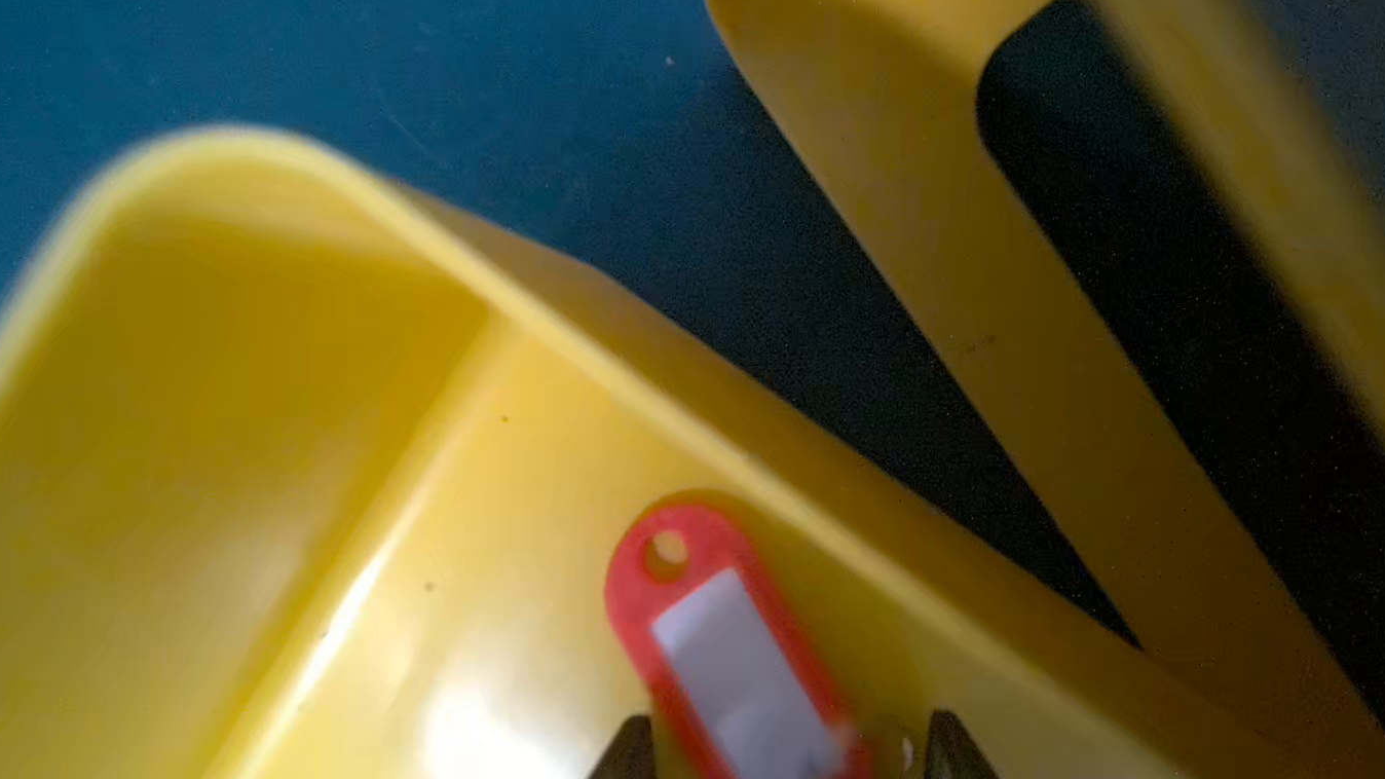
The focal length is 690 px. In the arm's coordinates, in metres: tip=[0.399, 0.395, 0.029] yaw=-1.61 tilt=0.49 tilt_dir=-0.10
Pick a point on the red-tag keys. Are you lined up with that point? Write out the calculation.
Red-tag keys: at (740, 678)
Spot straight below the gripper: (777, 769)
Offset right in the image ≈ -0.005 m
Offset up in the image ≈ 0.012 m
Image right, in the arm's axes = (cos(yaw), sin(yaw)) = (cos(-1.61), sin(-1.61)) = (-0.039, -0.999)
Image up, in the arm's axes = (-sin(yaw), cos(yaw)) = (0.999, -0.039)
Move = offset right · image right + offset up · image up = -0.005 · (-0.039, -0.999) + 0.012 · (0.999, -0.039) = (0.012, 0.005) m
Goal = tip + move = (0.399, 0.395) + (0.012, 0.005) = (0.411, 0.400) m
Length of the move = √(0.012² + 0.005²) = 0.013 m
Lined up (within 0.02 m)? 0.013 < 0.02, so yes
